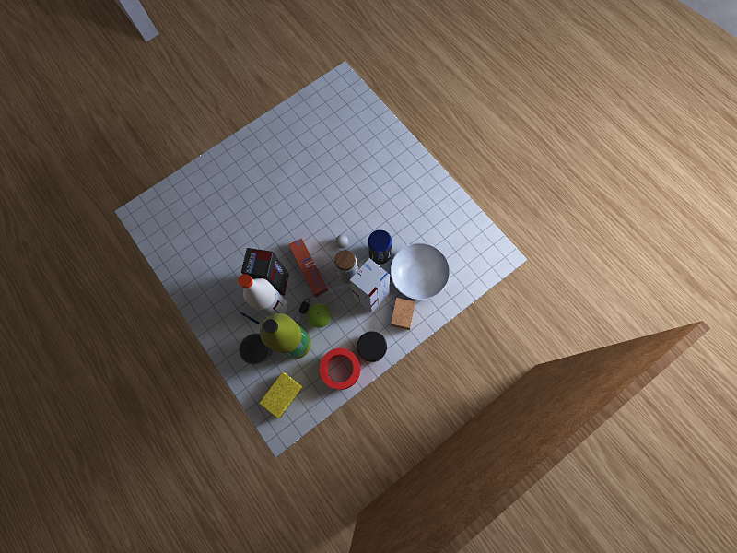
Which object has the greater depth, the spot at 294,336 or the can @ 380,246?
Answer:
Checking the spot at 294,336 against the can @ 380,246, the farther from the camera turns out to be the can @ 380,246.
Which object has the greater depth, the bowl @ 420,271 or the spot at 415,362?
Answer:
Checking the bowl @ 420,271 against the spot at 415,362, the farther from the camera turns out to be the spot at 415,362.
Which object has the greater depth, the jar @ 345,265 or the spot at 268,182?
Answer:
Checking the jar @ 345,265 against the spot at 268,182, the farther from the camera turns out to be the spot at 268,182.
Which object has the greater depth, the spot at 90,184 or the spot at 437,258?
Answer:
Checking the spot at 90,184 against the spot at 437,258, the farther from the camera turns out to be the spot at 90,184.
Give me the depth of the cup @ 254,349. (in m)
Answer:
The camera depth at the cup @ 254,349 is 1.30 meters.
